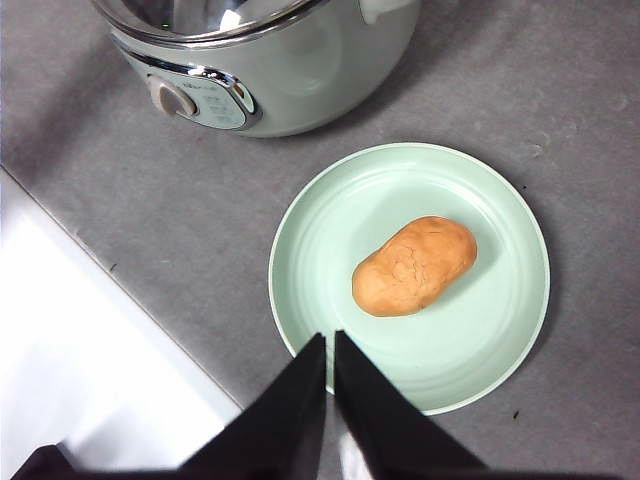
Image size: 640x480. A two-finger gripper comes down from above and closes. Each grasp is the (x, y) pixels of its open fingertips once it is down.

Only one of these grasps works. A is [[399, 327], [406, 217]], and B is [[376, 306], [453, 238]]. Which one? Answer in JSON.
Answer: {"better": "A", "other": "too_narrow"}

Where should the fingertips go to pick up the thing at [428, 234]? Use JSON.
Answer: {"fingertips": [[383, 234], [448, 313]]}

